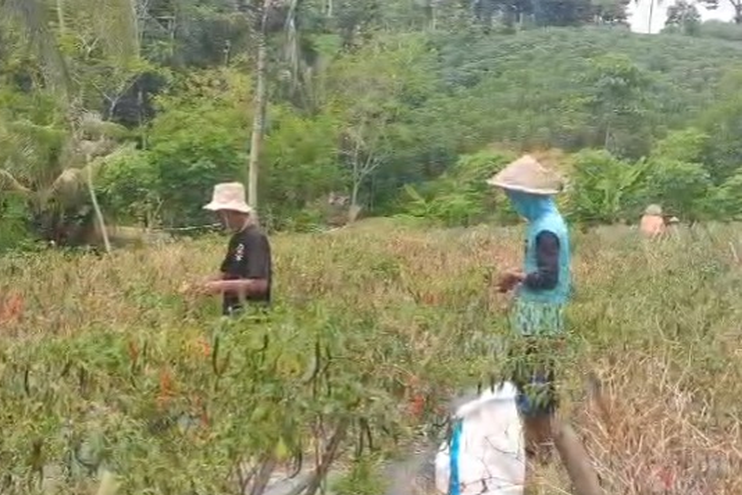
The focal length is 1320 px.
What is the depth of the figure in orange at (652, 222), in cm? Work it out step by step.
Edge pixels: (652, 203), (652, 237)
Real size ~ 34.1 cm
Apparent size = 237 - 203 = 34 px
Depth = focal length * real size / apparent size = 1320 * 34.1 / 34 = 1323.9 cm
